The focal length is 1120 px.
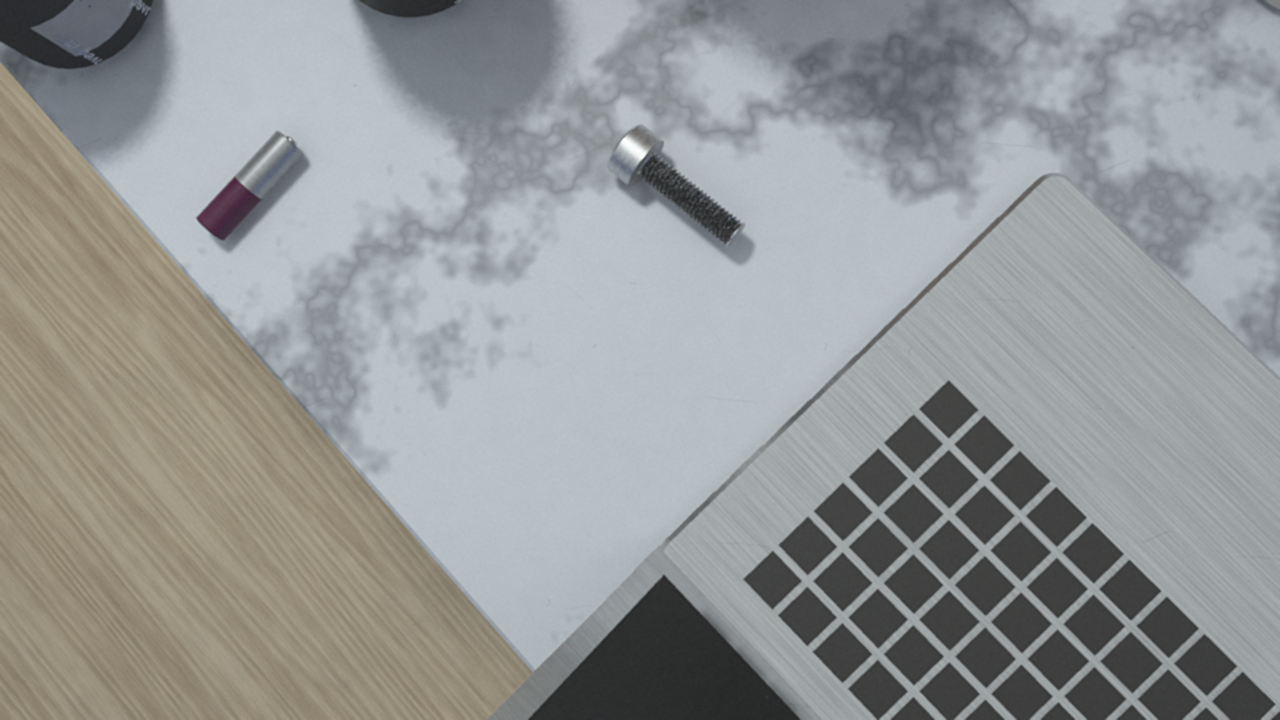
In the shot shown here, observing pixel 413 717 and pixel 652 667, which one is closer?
pixel 652 667

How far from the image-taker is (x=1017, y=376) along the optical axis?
1.427ft

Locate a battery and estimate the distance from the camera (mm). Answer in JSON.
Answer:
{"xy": [250, 185], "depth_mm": 463}

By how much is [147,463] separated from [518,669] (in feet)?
1.51

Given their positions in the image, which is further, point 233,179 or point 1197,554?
point 233,179

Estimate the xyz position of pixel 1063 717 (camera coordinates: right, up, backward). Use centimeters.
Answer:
(15.9, -13.4, -42.2)

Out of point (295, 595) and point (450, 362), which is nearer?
point (450, 362)

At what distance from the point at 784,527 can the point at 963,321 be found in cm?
10.6

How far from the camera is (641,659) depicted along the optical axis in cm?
39.5

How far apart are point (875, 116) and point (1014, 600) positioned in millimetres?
199

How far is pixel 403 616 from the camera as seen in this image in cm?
117.9

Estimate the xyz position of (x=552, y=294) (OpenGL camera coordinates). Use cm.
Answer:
(-3.6, 2.7, -46.4)

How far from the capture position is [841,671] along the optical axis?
1.409 ft

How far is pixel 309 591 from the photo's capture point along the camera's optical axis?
3.899 ft

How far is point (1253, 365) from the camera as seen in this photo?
1.407 feet

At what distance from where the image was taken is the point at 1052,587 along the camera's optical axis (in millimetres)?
426

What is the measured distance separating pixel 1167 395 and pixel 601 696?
9.56 inches

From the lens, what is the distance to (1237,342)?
1.410ft
